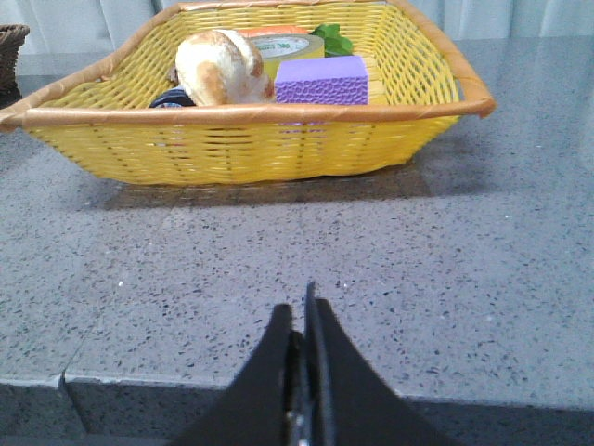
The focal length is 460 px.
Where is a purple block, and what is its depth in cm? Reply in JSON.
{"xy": [322, 81], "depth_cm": 29.0}
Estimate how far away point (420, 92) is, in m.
0.357
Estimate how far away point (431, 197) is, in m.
0.295
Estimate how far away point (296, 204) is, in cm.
29.7
